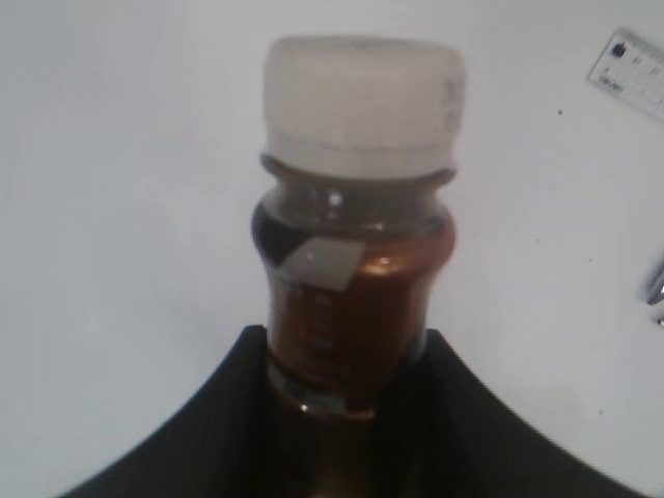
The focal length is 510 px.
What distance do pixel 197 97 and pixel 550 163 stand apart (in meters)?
0.17

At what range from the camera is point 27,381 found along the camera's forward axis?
0.26 meters

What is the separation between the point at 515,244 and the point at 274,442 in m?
0.19

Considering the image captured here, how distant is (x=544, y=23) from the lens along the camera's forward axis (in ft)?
0.78

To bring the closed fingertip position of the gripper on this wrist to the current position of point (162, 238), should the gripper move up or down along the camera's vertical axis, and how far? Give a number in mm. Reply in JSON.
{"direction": "up", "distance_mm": 29}

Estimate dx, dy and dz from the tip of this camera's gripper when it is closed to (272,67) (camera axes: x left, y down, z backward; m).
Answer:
(0.030, -0.108, -0.116)

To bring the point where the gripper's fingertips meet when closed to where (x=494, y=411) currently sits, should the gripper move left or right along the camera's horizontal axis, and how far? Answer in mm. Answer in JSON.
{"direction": "right", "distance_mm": 24}

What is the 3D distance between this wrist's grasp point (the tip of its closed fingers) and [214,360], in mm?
156

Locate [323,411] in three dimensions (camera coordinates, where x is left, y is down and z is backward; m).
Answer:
(0.002, 0.029, -0.082)

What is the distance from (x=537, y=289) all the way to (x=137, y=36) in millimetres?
227

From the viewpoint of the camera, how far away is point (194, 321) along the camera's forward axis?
0.26 m

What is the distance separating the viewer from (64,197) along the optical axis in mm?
251

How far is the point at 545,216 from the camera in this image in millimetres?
249

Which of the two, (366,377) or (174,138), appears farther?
(174,138)

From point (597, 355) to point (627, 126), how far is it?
0.369ft

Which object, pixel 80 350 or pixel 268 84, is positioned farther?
pixel 80 350

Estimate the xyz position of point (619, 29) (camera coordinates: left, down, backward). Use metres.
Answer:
(-0.132, -0.093, -0.237)

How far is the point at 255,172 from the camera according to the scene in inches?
9.76

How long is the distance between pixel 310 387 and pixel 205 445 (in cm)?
1.8

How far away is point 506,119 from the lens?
243 mm

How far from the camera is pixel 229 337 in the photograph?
10.16 inches

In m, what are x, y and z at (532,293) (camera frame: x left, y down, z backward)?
(-0.099, 0.030, -0.254)

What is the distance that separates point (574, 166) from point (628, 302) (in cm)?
7.3

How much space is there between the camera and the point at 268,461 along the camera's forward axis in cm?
9.4

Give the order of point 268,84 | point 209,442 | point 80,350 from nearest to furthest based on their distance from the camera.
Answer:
point 209,442 → point 268,84 → point 80,350

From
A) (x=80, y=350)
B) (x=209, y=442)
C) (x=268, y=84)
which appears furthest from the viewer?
(x=80, y=350)

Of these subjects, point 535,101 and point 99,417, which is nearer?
point 535,101
